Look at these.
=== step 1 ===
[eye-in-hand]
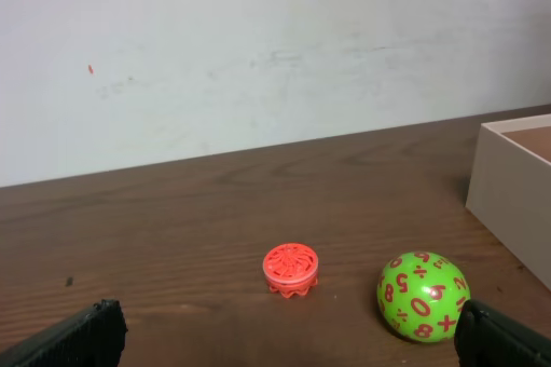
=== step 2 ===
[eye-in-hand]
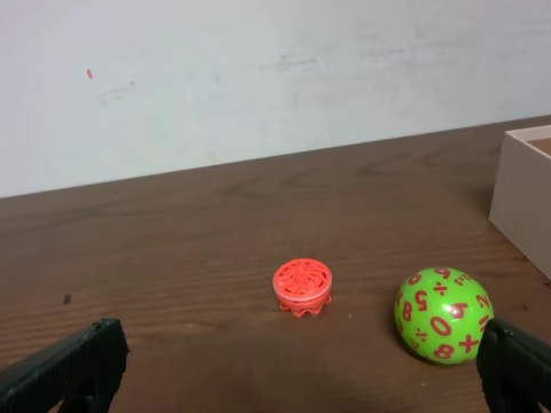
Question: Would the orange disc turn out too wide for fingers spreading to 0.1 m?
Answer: Nope.

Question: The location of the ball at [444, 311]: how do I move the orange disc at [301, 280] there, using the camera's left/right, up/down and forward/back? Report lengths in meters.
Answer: Right: 0.089 m, down: 0.003 m, back: 0.087 m.

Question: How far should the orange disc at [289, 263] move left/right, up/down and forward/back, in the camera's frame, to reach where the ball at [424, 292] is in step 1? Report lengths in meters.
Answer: Right: 0.089 m, down: 0.002 m, back: 0.087 m.

